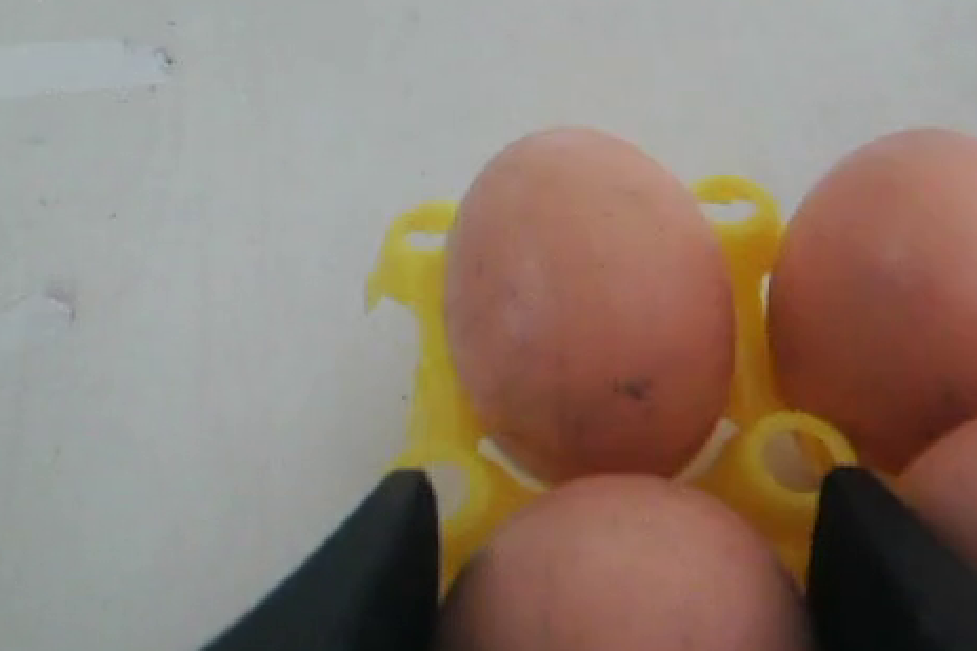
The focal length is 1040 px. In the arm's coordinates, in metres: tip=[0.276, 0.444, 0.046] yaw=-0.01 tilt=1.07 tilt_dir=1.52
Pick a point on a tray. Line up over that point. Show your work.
Tray: pixel (424, 255)
Spot straight below the gripper: (629, 542)
Offset right in the picture: about -0.032 m
Offset up in the picture: about 0.059 m
Picture right, in the arm's axes = (cos(yaw), sin(yaw)) = (cos(-0.01), sin(-0.01)) = (1.000, -0.010)
Picture up, in the arm's axes = (-sin(yaw), cos(yaw)) = (0.010, 1.000)
Move = offset right * picture right + offset up * picture up = -0.032 * (1.000, -0.010) + 0.059 * (0.010, 1.000) = (-0.031, 0.059) m
Target = tip + move = (0.276, 0.444) + (-0.031, 0.059) = (0.245, 0.503) m
Distance to move = sqrt((-0.031)^2 + 0.059^2) = 0.067 m
Lined up before moving (within 0.02 m)? 0.067 >= 0.02, so no
